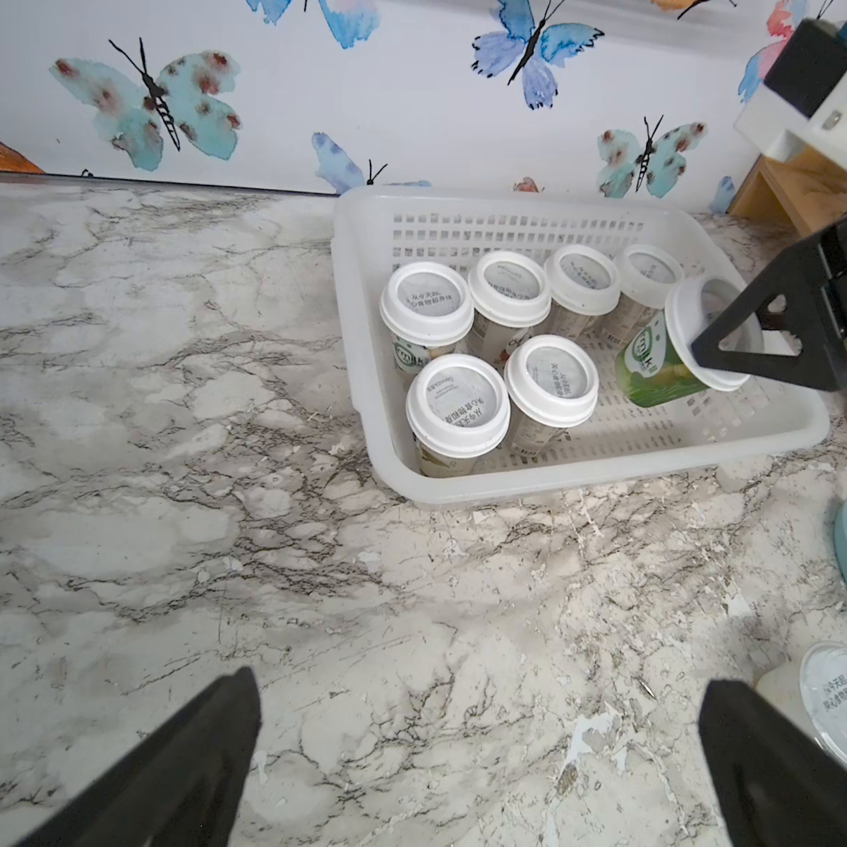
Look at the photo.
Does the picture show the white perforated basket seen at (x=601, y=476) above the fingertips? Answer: Yes.
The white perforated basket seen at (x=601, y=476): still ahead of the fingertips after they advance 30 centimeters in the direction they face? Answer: No.
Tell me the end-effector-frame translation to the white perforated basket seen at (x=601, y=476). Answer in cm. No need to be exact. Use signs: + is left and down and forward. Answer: -7, 6, 18
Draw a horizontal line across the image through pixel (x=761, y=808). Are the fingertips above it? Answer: Yes.
